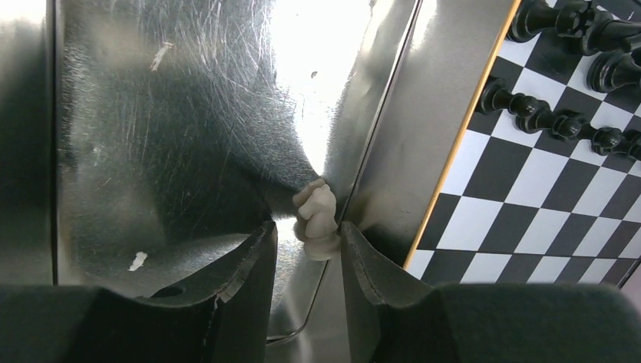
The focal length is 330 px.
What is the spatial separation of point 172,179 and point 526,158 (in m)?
0.17

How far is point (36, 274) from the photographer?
0.12 metres

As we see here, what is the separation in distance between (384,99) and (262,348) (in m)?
0.10

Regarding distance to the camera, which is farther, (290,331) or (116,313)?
(290,331)

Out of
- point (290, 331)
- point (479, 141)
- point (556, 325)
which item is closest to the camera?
point (556, 325)

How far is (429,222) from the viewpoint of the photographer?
0.16 meters

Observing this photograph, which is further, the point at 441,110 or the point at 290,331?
the point at 290,331

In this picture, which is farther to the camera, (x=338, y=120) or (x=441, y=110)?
(x=338, y=120)

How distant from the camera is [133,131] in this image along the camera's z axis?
11.4 cm

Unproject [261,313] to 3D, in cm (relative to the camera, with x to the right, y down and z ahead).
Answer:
(-1.8, 4.0, 10.1)

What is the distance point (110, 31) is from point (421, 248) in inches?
6.14

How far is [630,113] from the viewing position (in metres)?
0.18

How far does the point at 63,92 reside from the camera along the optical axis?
4.03 inches

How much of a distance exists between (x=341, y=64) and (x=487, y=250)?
0.449 feet

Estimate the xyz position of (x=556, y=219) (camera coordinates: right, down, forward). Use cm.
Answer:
(14.4, 2.3, 19.9)

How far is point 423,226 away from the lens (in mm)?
114

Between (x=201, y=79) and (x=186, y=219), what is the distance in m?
0.06

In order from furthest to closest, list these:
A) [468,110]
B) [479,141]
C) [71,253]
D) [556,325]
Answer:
[479,141]
[71,253]
[468,110]
[556,325]

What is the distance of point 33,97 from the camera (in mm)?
100

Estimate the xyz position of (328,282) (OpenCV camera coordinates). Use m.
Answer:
(0.004, 0.052, 0.170)

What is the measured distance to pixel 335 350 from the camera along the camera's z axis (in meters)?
0.16

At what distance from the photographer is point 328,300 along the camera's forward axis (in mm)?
169

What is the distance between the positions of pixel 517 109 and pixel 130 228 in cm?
15.5
